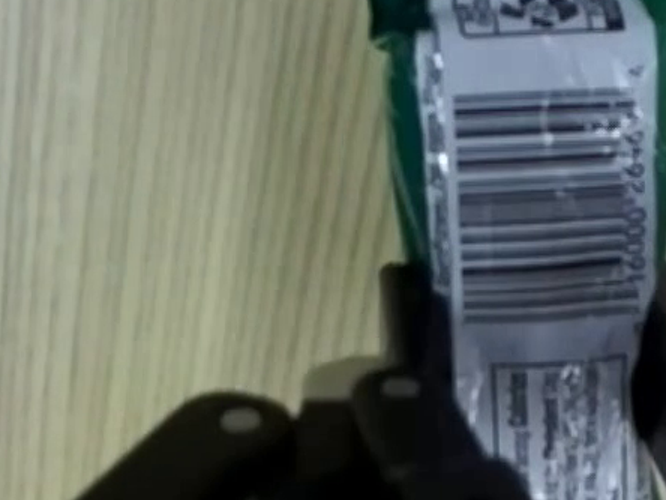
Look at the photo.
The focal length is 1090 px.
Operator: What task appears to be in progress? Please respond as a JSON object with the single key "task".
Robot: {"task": "grasping or handling a packaged item with a gripper"}
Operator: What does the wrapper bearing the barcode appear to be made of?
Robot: It appears to be made of thin, shiny plastic film.
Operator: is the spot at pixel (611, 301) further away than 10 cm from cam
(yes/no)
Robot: Yes
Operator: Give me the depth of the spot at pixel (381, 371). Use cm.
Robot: 13.4 cm
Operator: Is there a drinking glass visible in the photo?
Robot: No, there is not.
